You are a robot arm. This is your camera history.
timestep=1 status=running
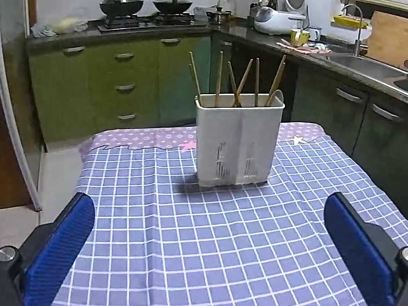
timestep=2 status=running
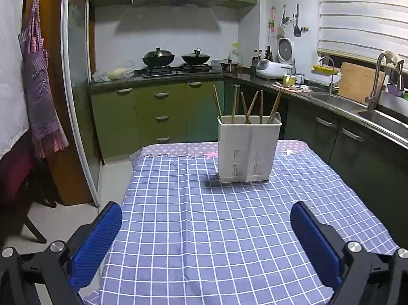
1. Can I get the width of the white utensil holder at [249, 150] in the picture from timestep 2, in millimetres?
140 millimeters.
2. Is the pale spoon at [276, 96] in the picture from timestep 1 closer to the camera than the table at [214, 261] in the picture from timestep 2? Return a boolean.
False
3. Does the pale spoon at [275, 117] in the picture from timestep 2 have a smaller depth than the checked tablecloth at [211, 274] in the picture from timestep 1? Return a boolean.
False
